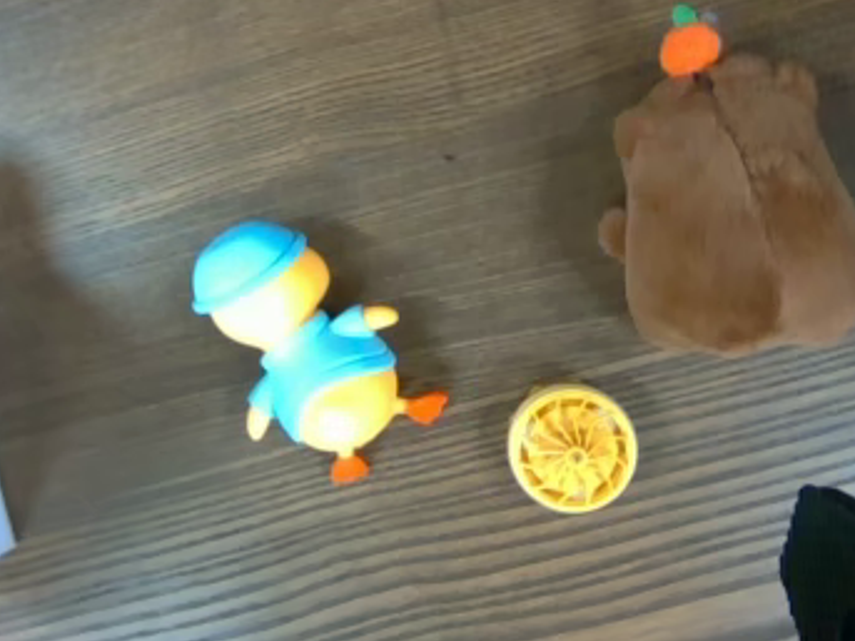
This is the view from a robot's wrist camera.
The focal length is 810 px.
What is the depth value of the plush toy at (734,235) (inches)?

around 10.4in

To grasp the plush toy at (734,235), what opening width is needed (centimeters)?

around 9.6cm

